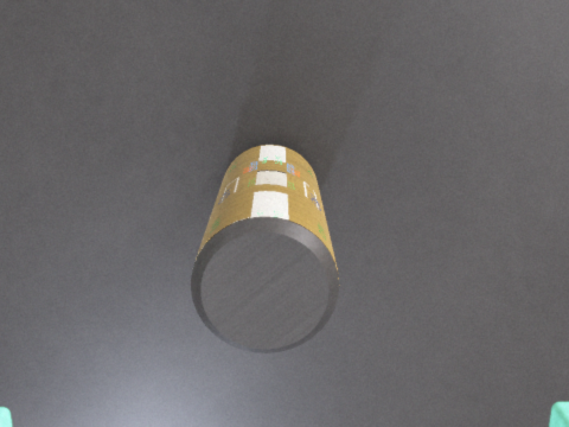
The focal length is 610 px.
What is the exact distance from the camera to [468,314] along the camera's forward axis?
0.368 meters

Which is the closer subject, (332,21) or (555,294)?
(332,21)

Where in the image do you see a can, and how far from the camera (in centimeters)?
[266, 255], 21.1 centimeters

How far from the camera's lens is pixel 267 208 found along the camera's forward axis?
0.726 ft

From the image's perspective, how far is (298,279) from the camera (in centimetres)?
21.4

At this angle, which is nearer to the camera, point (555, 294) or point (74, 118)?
point (74, 118)

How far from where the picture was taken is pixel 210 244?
213 millimetres

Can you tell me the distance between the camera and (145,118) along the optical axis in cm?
33.0

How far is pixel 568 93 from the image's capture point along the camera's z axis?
32.8 centimetres

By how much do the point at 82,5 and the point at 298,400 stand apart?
10.20 inches

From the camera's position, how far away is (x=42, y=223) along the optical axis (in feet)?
1.142

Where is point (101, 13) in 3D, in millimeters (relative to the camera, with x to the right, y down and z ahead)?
(-93, -102, 314)

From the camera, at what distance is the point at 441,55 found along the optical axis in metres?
0.322

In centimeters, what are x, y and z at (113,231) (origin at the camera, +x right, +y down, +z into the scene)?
(-9.7, 1.0, 35.0)

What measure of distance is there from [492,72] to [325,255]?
0.172 m

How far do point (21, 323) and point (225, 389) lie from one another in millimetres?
128

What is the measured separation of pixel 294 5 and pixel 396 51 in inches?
2.29
